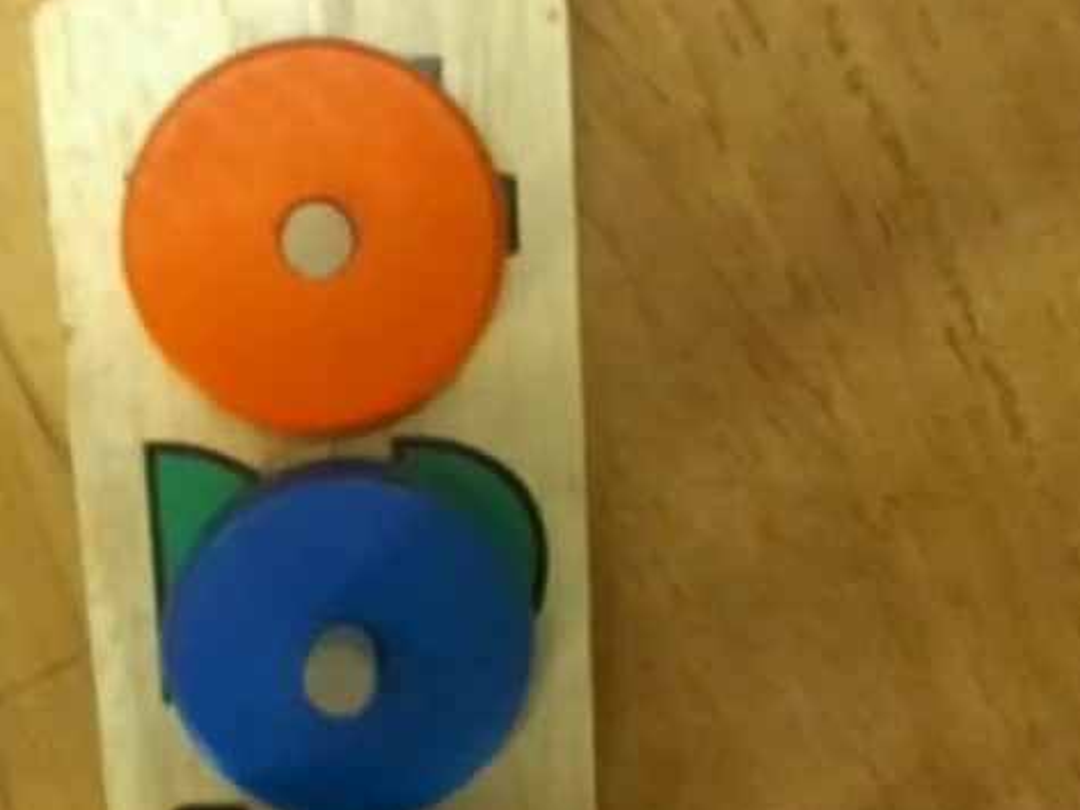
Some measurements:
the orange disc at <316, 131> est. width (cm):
3.6
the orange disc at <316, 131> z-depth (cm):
15.7
